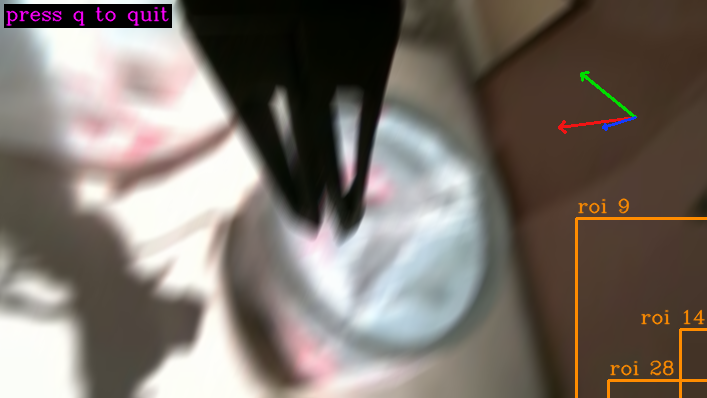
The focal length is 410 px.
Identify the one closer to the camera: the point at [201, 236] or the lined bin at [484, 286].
the lined bin at [484, 286]
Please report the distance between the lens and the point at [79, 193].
roughly 0.50 m
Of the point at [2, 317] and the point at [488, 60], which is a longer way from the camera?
the point at [488, 60]
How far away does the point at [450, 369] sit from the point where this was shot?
roughly 0.68 m
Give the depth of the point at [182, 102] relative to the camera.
roughly 0.55 m
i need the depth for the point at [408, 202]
roughly 0.46 m
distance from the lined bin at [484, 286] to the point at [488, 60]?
roughly 0.69 m
